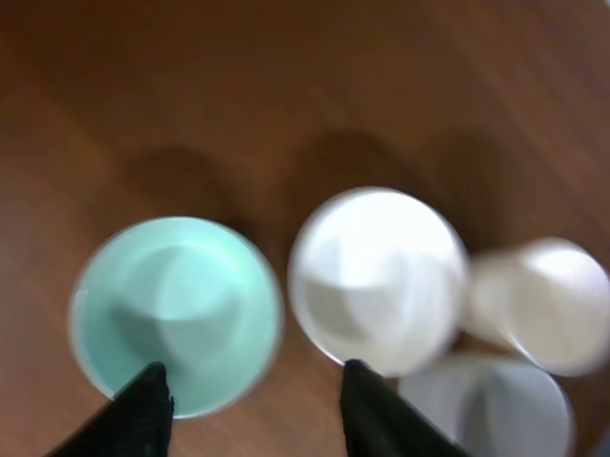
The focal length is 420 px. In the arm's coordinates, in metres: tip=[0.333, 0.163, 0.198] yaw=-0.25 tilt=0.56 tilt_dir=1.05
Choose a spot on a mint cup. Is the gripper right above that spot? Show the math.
Mint cup: pixel (176, 303)
Spot straight below the gripper: (210, 303)
Offset right in the picture ≈ -0.024 m
Offset up in the picture ≈ -0.001 m
Picture right, in the arm's axes = (cos(yaw), sin(yaw)) = (cos(-0.25), sin(-0.25)) = (0.969, -0.247)
Picture up, in the arm's axes = (-sin(yaw), cos(yaw)) = (0.247, 0.969)
Move = offset right × picture right + offset up × picture up = -0.024 × (0.969, -0.247) + (-0.001) × (0.247, 0.969) = (-0.024, 0.005) m
Target = tip + move = (0.333, 0.163) + (-0.024, 0.005) = (0.309, 0.168) m
Length of the move = √((-0.024)² + 0.005²) = 0.025 m
Lined up (within 0.02 m)? 0.025 ≥ 0.02, so no
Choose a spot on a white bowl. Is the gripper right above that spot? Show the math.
White bowl: pixel (378, 256)
Spot straight below the gripper: (210, 303)
Offset right in the picture ≈ 0.129 m
Offset up in the picture ≈ 0.034 m
Picture right, in the arm's axes = (cos(yaw), sin(yaw)) = (cos(-0.25), sin(-0.25)) = (0.969, -0.247)
Picture up, in the arm's axes = (-sin(yaw), cos(yaw)) = (0.247, 0.969)
Move = offset right × picture right + offset up × picture up = 0.129 × (0.969, -0.247) + 0.034 × (0.247, 0.969) = (0.133, 0.001) m
Target = tip + move = (0.333, 0.163) + (0.133, 0.001) = (0.466, 0.164) m
Length of the move = √(0.133² + 0.001²) = 0.133 m
Lined up (within 0.02 m)? 0.133 ≥ 0.02, so no
